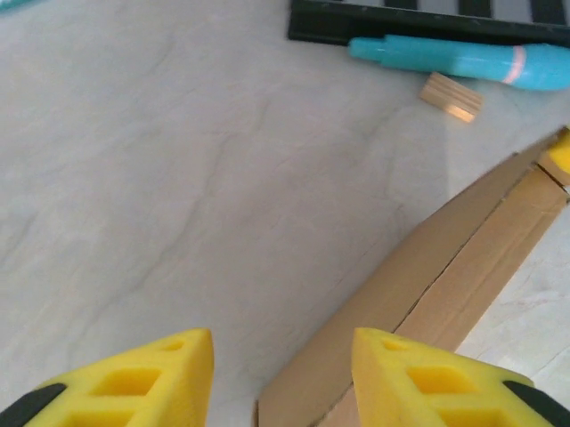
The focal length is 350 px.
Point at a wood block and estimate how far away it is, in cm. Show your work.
Position in the image: (451, 97)
Edge pixels: (424, 83), (478, 111)
Apparent size = sqrt((478 - 424)^2 + (111 - 83)^2) = 61 px
Actual size: about 6.3 cm
Depth = focal length * actual size / apparent size = 350 * 6.3 / 61 = 36.1 cm
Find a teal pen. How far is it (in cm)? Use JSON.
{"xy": [454, 60], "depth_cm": 36.4}
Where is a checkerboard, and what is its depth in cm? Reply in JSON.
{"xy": [419, 20], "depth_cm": 36.1}
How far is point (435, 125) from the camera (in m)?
0.372
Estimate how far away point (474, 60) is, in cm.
36.2
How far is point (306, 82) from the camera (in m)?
0.382
